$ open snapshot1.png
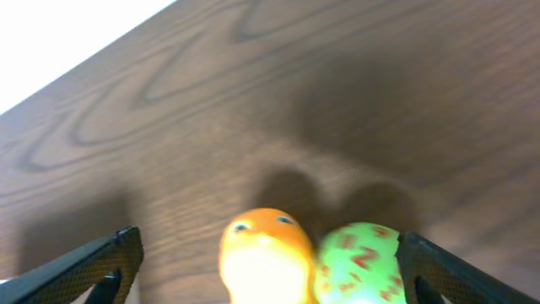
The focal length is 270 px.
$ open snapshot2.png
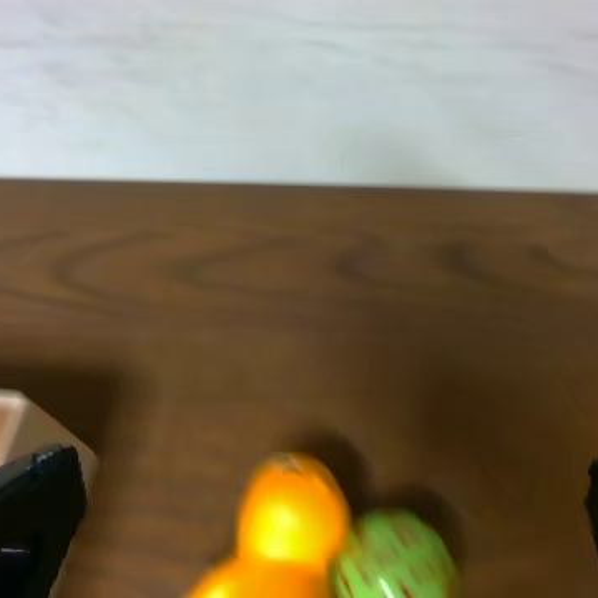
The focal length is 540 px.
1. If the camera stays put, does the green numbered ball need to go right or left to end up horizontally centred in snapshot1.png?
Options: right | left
left
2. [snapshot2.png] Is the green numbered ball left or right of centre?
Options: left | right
right
